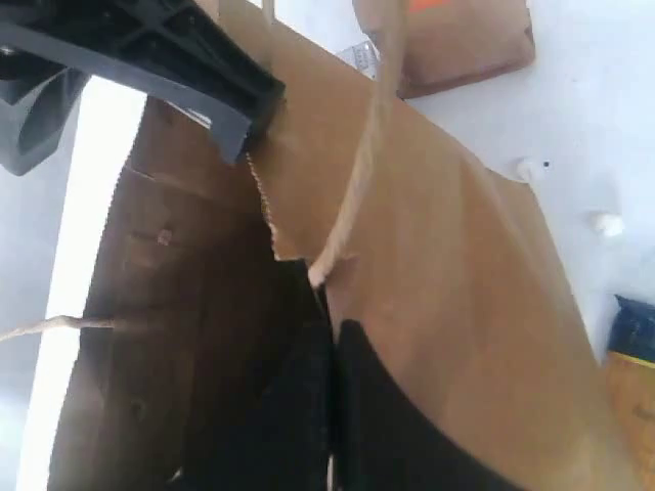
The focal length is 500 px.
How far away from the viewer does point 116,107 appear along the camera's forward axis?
0.68 metres

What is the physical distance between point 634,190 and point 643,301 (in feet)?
0.27

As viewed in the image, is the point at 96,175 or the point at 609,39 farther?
the point at 96,175

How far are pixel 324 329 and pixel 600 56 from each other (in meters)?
0.40

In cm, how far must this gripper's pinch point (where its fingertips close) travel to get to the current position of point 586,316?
30.5

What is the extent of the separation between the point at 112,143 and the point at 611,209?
57.0 cm

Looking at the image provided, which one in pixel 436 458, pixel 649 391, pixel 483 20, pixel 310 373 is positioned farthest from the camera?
pixel 483 20

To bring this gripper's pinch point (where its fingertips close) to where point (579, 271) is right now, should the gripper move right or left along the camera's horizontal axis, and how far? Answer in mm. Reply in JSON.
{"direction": "right", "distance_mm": 184}

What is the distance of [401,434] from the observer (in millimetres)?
71

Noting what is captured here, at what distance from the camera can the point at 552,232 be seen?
38.8 cm

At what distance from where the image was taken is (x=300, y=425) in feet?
0.24

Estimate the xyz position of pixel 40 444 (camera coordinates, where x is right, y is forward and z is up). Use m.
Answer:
(-0.310, 0.553, -0.241)

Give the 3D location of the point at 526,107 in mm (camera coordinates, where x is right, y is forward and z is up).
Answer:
(168, 426, 96)

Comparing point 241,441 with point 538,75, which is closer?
point 241,441

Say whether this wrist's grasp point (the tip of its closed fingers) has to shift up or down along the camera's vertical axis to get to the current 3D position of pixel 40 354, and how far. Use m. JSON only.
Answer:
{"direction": "down", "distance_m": 0.124}

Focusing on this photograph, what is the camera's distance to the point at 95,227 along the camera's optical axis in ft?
2.04

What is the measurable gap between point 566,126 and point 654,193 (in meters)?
0.08

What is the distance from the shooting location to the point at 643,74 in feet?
1.28

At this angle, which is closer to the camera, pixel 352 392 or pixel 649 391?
pixel 352 392

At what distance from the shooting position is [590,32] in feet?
1.37

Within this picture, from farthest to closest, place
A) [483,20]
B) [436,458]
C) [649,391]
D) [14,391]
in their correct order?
[14,391] → [483,20] → [649,391] → [436,458]

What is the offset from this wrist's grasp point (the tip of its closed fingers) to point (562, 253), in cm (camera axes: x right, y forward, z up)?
(17.6, 26.1, 0.9)

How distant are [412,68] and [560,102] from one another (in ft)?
0.41

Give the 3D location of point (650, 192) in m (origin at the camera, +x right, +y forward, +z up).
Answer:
(0.233, 0.365, 0.021)

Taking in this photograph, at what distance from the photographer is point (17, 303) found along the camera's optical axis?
61.0cm

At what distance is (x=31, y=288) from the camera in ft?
2.06

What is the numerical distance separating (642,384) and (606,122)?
0.19 m
